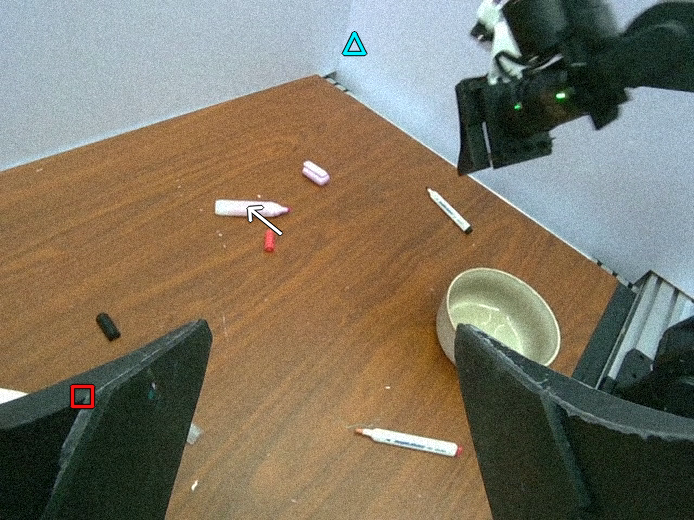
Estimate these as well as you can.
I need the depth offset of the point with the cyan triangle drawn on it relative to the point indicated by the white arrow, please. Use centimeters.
about 30.2 centimeters
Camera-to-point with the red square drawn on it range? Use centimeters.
about 8.2 centimeters
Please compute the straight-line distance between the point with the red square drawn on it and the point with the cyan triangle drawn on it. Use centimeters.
about 94.0 centimeters
